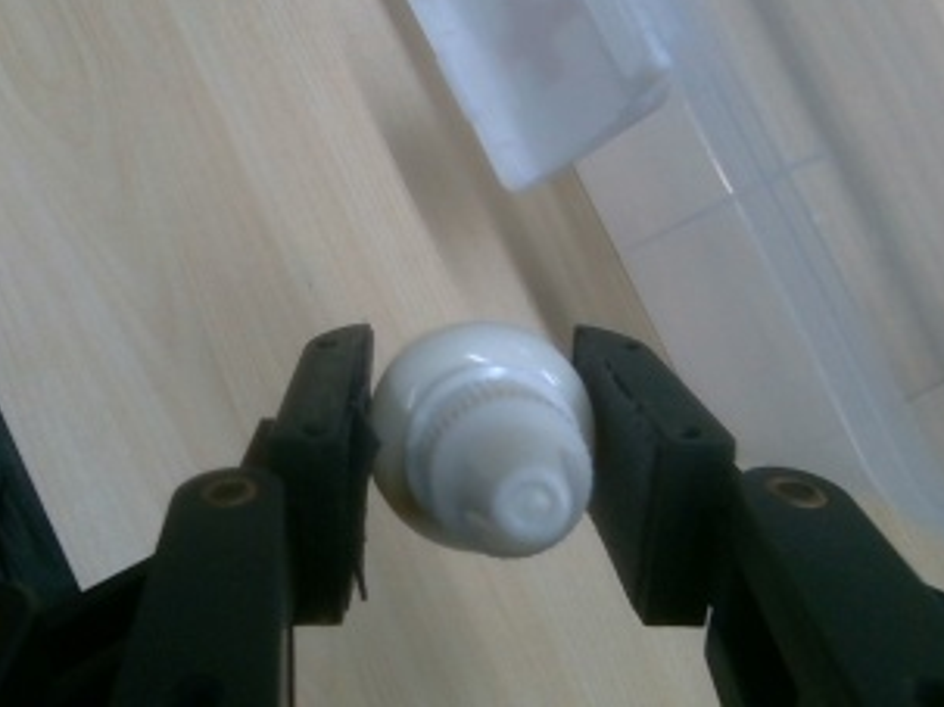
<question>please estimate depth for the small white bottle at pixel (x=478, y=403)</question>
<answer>0.079 m</answer>
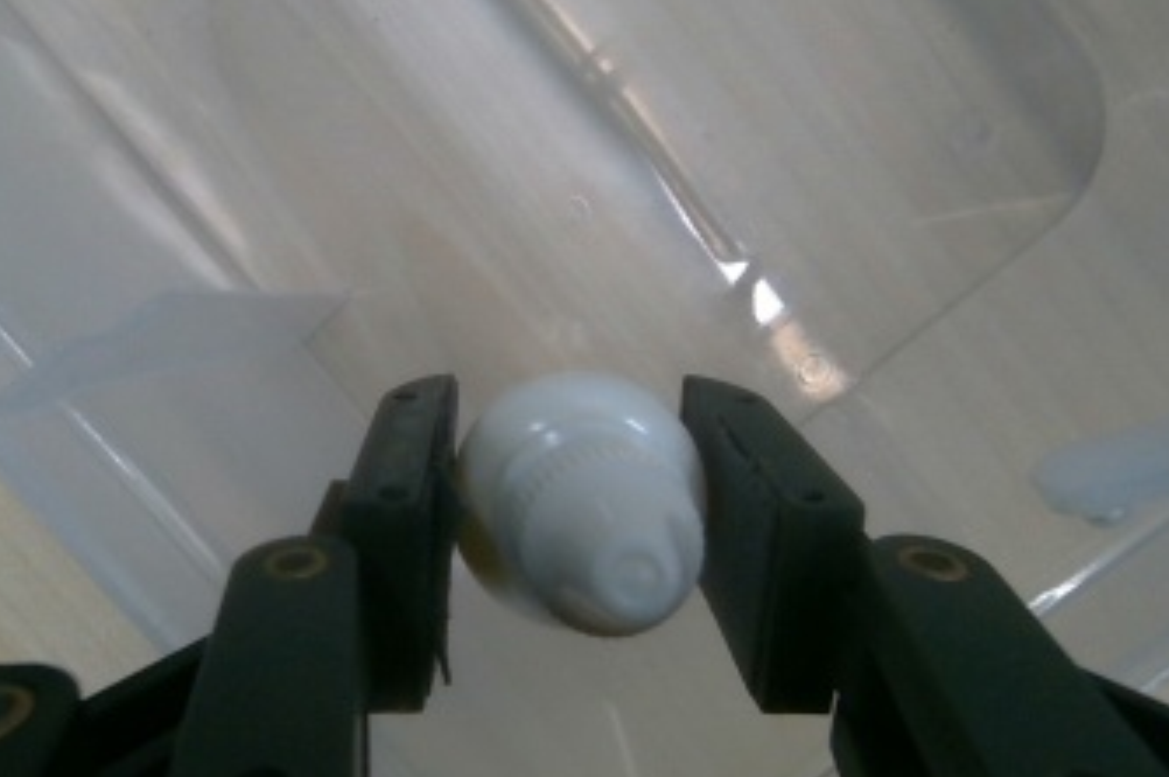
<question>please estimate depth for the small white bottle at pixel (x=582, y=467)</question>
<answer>0.078 m</answer>
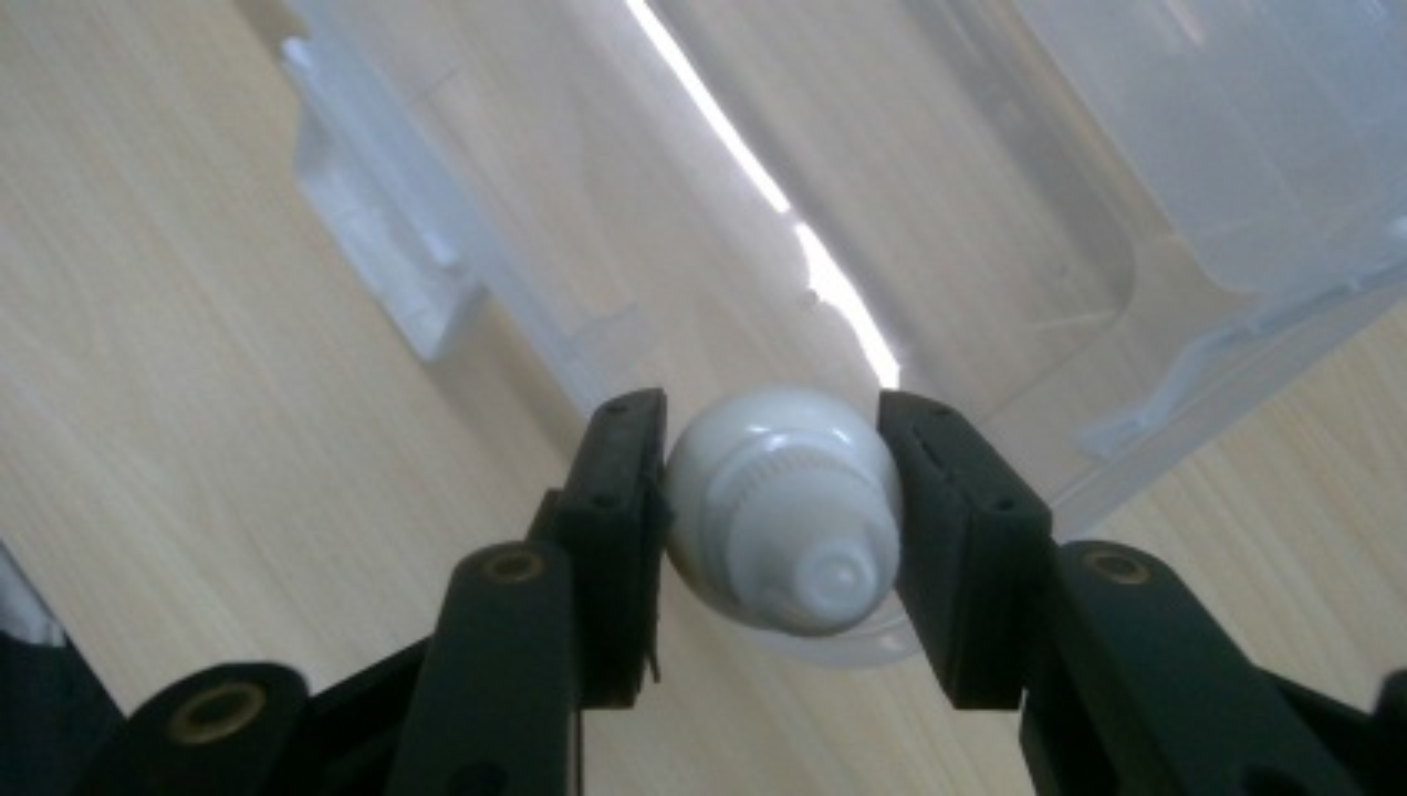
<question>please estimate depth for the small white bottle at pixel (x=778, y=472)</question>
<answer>0.079 m</answer>
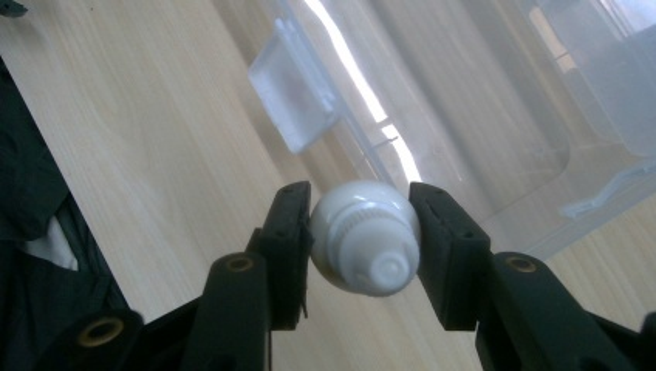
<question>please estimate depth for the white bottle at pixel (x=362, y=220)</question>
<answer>0.079 m</answer>
